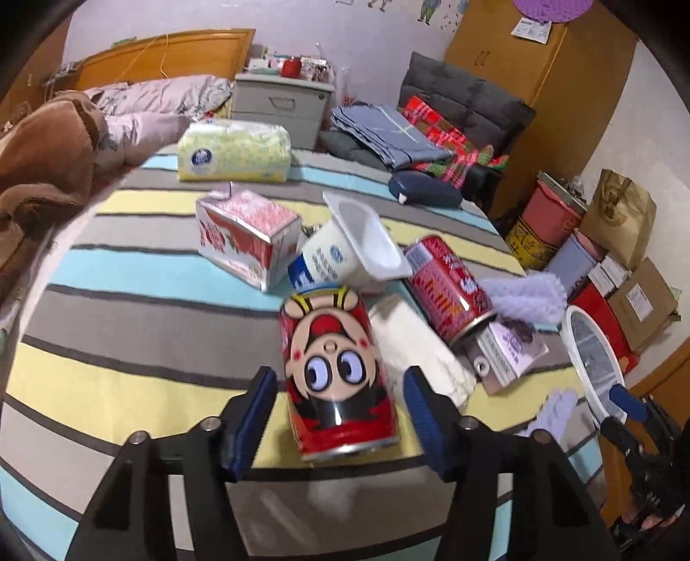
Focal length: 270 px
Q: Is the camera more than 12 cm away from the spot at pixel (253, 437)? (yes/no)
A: No.
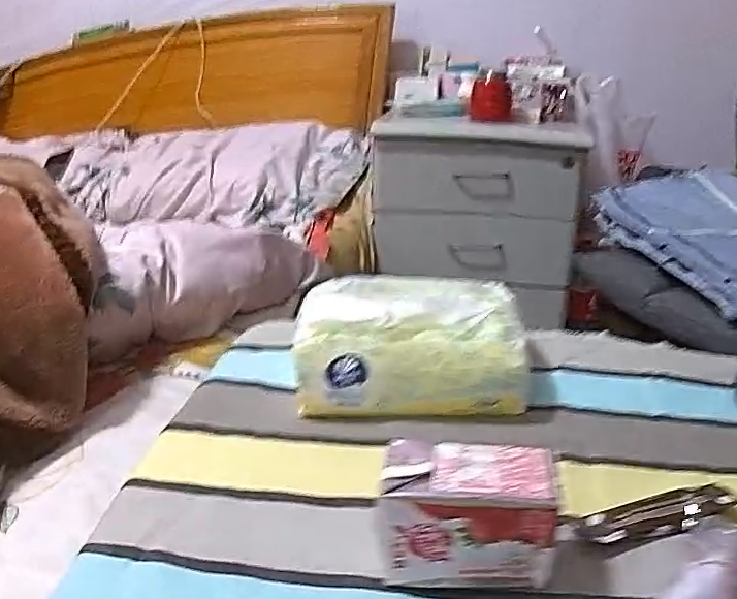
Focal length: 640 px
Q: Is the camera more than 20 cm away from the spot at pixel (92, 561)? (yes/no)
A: Yes.
